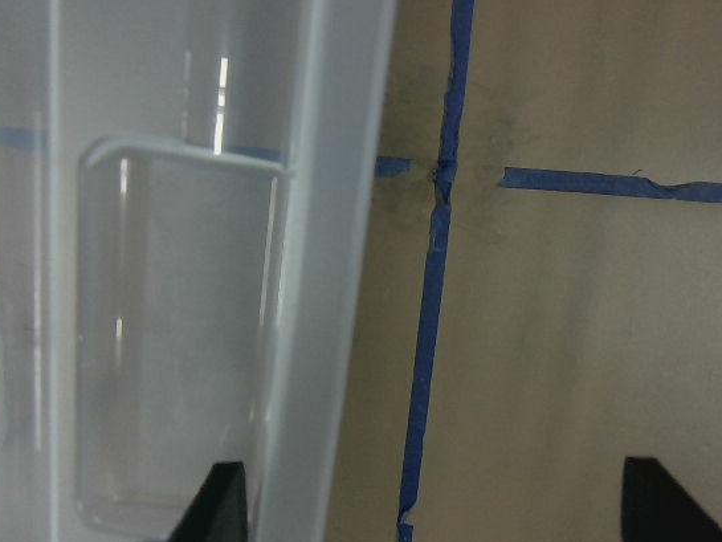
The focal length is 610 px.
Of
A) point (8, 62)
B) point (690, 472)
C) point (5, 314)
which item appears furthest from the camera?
point (690, 472)

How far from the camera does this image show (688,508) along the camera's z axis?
0.12 meters

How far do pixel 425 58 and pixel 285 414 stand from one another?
19.9cm

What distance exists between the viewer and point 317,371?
1.088 ft

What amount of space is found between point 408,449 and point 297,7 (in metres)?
0.24

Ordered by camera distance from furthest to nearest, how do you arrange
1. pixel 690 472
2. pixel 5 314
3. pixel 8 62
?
pixel 690 472, pixel 5 314, pixel 8 62

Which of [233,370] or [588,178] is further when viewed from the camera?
[233,370]

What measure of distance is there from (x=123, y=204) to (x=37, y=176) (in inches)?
1.66

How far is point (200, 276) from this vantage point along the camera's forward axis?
314mm

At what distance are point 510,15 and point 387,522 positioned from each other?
0.925 feet

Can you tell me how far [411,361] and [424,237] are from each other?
2.69 inches

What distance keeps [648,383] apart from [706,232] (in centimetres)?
8.8

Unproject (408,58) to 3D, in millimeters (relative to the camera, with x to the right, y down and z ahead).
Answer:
(22, -100, 284)

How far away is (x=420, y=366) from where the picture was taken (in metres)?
0.33

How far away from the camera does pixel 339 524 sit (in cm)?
36.0

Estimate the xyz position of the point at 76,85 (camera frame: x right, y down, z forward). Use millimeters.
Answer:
(-133, -87, 290)

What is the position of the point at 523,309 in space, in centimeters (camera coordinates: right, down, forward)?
(8.6, 2.0, 31.9)

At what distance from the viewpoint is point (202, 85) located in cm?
28.9

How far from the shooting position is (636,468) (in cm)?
13.8

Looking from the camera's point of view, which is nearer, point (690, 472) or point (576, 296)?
point (576, 296)

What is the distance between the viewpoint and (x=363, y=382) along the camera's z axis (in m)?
0.33

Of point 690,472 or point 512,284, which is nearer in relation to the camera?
point 512,284

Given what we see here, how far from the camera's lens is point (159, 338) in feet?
1.07
